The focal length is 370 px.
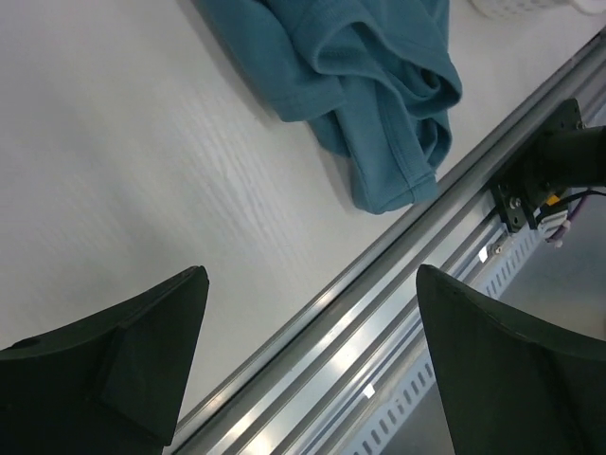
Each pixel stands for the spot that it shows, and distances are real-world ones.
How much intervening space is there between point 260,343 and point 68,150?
0.517 feet

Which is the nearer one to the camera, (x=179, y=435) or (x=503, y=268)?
(x=179, y=435)

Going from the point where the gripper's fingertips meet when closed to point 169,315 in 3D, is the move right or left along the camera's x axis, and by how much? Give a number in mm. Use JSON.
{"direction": "left", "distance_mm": 43}

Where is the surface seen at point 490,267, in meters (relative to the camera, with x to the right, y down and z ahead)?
(0.190, 0.041, 0.383)

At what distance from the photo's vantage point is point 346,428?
0.290 meters

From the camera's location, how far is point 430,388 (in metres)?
0.344

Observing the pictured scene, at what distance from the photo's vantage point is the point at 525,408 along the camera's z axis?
2.86 inches

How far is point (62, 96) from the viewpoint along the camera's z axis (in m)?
0.175

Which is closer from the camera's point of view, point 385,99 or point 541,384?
point 541,384

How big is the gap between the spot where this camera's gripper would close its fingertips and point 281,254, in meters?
0.101

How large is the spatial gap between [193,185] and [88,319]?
0.430 ft

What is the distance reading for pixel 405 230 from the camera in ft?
1.047

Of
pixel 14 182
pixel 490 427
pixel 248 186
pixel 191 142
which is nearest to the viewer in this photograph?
pixel 490 427

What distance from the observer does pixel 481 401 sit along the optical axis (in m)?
0.092

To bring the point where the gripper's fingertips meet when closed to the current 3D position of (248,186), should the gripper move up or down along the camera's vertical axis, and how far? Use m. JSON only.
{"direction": "up", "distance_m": 0.045}

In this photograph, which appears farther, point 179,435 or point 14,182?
point 179,435

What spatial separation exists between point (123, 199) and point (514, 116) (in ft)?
1.297

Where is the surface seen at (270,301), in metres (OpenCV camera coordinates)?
(-0.025, 0.049, 0.247)

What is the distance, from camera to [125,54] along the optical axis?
0.188m

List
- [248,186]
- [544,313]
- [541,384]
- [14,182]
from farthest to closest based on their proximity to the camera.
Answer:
1. [544,313]
2. [248,186]
3. [14,182]
4. [541,384]

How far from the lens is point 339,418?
0.285 m

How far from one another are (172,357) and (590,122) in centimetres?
60.1

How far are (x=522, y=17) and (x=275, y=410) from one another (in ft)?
1.485

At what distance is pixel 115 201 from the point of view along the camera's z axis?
19.1 cm

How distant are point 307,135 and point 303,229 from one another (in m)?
0.065

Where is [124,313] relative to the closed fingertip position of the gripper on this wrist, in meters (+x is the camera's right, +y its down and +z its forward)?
(-0.048, 0.003, -0.055)

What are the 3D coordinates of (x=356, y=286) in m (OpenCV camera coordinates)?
(0.038, 0.046, 0.292)
